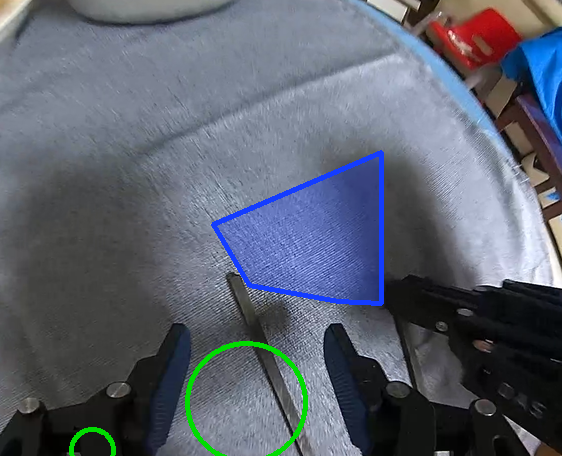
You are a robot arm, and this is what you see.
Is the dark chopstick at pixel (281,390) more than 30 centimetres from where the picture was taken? no
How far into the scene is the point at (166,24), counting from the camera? 20.0 centimetres
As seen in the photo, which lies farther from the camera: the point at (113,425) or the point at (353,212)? the point at (353,212)
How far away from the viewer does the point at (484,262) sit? 20.5 centimetres
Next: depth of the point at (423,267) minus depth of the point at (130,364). 6.2 centimetres
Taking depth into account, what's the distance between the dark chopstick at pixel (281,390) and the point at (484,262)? 18.2 centimetres
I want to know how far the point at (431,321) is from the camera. 14.1 centimetres
